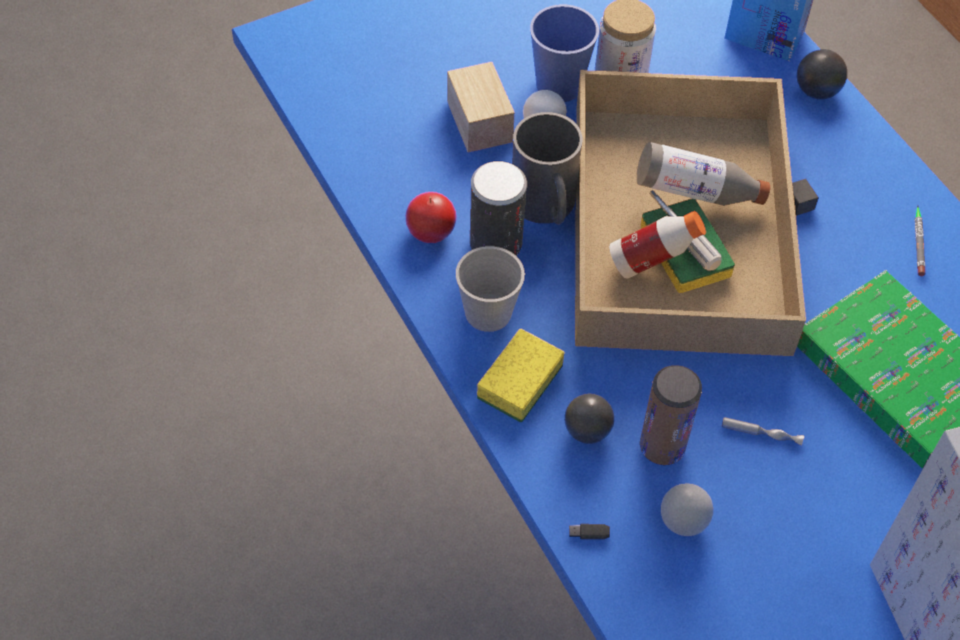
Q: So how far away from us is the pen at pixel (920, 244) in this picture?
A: 183 centimeters
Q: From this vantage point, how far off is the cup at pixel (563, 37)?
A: 196 centimeters
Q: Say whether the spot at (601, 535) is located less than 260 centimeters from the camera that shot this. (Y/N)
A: Y
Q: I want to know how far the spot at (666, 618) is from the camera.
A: 155 centimeters
